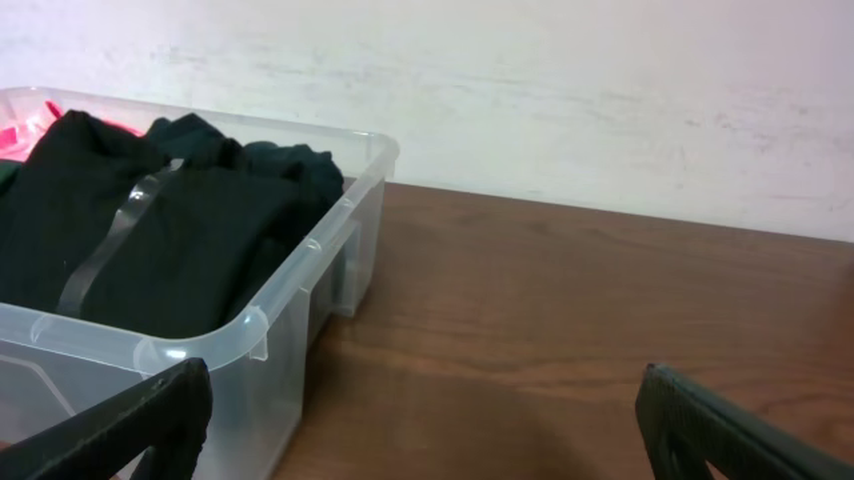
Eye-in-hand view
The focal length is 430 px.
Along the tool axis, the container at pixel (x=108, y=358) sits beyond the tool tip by 0.044 m.
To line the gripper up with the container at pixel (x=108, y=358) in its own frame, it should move 0.108 m left and 0.027 m down.
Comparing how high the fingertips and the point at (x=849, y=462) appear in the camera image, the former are higher.
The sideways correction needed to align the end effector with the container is 0.108 m left.
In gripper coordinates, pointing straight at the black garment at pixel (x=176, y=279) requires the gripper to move down.
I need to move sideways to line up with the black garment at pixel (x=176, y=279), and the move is 0.121 m left.
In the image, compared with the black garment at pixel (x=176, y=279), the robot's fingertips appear lower.
